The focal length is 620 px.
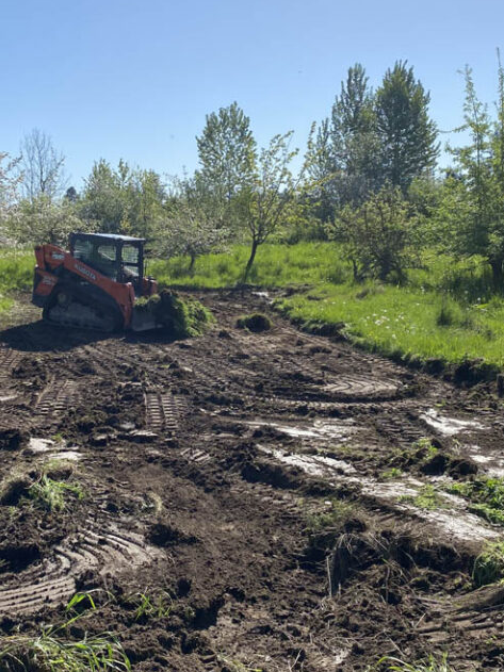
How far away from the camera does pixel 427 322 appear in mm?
12818

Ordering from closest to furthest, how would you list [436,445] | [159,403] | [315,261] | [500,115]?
[436,445]
[159,403]
[500,115]
[315,261]

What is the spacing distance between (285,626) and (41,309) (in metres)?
13.1

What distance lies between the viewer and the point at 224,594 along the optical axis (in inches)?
159

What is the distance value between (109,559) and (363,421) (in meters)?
4.11

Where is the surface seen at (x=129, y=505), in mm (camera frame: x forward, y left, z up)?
(5205, 1031, -1404)

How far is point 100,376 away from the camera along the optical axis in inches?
379

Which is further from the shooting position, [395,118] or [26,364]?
[395,118]

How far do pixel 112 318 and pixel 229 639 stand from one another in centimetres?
984

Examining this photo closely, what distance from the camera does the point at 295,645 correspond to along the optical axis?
12.1 feet

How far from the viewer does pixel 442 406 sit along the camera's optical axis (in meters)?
8.38

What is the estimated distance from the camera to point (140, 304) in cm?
1306

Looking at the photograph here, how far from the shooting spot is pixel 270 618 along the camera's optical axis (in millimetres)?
3944

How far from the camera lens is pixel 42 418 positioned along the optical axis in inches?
297

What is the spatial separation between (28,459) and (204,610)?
2999 millimetres

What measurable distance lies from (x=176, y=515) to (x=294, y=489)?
1.19m

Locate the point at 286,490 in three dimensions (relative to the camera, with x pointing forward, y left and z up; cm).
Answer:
(576, -29, -138)

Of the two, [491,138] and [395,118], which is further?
[395,118]

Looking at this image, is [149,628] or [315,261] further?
[315,261]

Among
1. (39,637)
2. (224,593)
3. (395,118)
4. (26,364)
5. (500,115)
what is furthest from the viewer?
(395,118)

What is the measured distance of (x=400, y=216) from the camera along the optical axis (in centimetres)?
1954

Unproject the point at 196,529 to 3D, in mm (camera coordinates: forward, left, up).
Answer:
(4916, 442, -1498)

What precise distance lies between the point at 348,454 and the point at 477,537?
1.87 m
